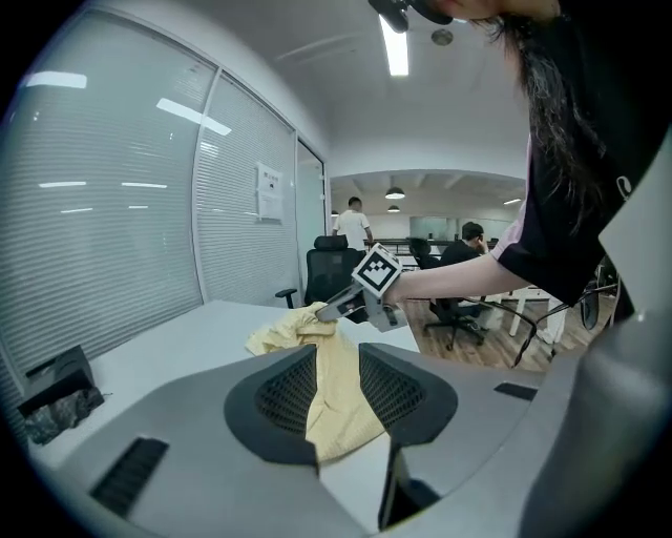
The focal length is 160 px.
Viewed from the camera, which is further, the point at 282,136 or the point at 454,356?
the point at 282,136

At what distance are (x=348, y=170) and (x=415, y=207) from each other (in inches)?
77.34

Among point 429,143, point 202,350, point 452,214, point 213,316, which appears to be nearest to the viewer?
point 202,350

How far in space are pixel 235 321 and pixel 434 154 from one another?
3.067 meters

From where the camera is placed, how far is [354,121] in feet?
7.119

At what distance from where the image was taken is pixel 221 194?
827mm

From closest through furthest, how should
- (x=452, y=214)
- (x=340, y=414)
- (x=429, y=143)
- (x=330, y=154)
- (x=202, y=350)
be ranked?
(x=340, y=414) → (x=202, y=350) → (x=429, y=143) → (x=330, y=154) → (x=452, y=214)

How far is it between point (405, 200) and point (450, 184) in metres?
1.146

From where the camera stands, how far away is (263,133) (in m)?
1.054

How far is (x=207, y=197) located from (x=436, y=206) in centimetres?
411.7

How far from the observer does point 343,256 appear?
149.4 centimetres

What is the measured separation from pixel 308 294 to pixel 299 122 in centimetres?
203.4

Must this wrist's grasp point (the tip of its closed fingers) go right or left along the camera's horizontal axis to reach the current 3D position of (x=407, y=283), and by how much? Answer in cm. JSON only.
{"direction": "right", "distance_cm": 12.3}

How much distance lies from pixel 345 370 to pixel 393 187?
3996 mm

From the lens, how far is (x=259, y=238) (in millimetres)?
1196

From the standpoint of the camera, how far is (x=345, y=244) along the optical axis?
151.3 cm

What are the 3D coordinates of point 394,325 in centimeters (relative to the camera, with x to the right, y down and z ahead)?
(11.6, 11.4, 30.0)

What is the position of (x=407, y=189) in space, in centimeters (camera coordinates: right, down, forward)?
(169.6, -188.6, 337.0)

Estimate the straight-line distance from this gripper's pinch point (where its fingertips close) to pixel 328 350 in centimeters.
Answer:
33.8

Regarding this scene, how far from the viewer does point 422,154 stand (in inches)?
77.68

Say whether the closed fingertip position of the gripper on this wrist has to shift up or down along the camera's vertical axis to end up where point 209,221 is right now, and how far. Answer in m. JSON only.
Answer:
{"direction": "up", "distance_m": 0.337}

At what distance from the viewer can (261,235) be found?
121.9cm

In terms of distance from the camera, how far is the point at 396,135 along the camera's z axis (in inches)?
79.71

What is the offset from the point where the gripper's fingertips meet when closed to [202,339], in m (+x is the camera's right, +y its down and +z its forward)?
(-0.472, 0.193, 0.315)

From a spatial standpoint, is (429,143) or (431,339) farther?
(429,143)

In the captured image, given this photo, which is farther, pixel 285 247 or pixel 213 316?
pixel 285 247

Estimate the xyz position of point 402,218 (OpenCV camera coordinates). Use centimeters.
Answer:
(159.3, -122.7, 357.7)
